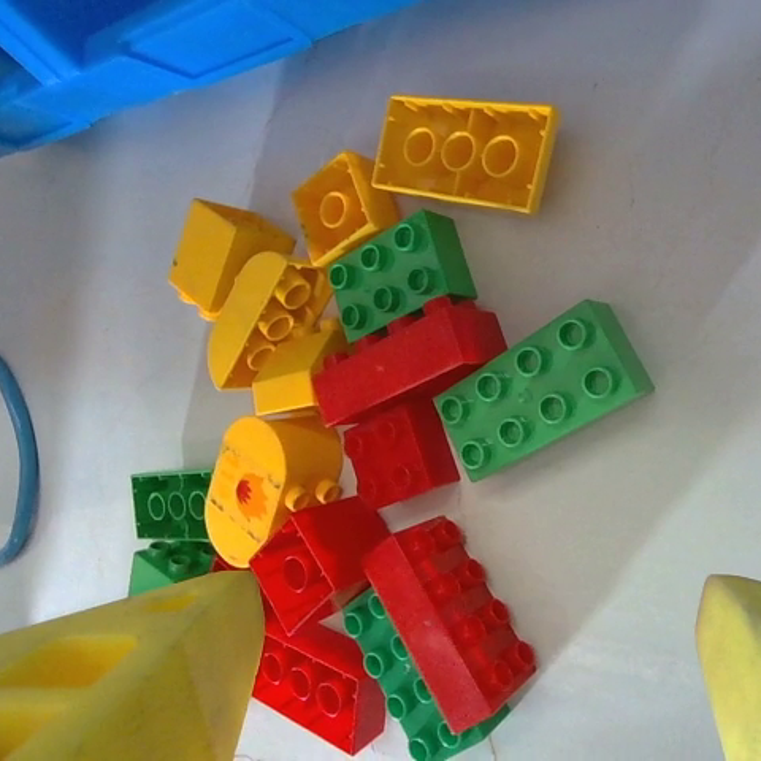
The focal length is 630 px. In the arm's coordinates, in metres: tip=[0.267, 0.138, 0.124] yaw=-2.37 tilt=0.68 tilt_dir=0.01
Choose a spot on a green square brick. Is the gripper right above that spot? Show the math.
Green square brick: at (164, 563)
Going straight down, the gripper lands at: (665, 486)
Offset right in the image ≈ -0.220 m
Offset up in the image ≈ -0.055 m
Image right, in the arm's axes = (cos(yaw), sin(yaw)) = (cos(-2.37), sin(-2.37)) = (-0.717, -0.697)
Image up, in the arm's axes = (-sin(yaw), cos(yaw)) = (0.697, -0.717)
Move = offset right × image right + offset up × image up = -0.220 × (-0.717, -0.697) + (-0.055) × (0.697, -0.717) = (0.119, 0.193) m
Target = tip + move = (0.267, 0.138) + (0.119, 0.193) = (0.386, 0.331) m
Distance to move = √(0.119² + 0.193²) = 0.227 m
Lined up (within 0.02 m)? 0.227 ≥ 0.02, so no
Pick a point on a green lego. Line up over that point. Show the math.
Green lego: at (170, 495)
Going straight down, the gripper lands at: (665, 486)
Offset right in the image ≈ -0.222 m
Offset up in the image ≈ -0.025 m
Image right, in the arm's axes = (cos(yaw), sin(yaw)) = (cos(-2.37), sin(-2.37)) = (-0.717, -0.697)
Image up, in the arm's axes = (-sin(yaw), cos(yaw)) = (0.697, -0.717)
Move = offset right × image right + offset up × image up = -0.222 × (-0.717, -0.697) + (-0.025) × (0.697, -0.717) = (0.142, 0.173) m
Target = tip + move = (0.267, 0.138) + (0.142, 0.173) = (0.409, 0.311) m
Distance to move = √(0.142² + 0.173²) = 0.224 m
Lined up before the move (within 0.02 m)? 0.224 ≥ 0.02, so no
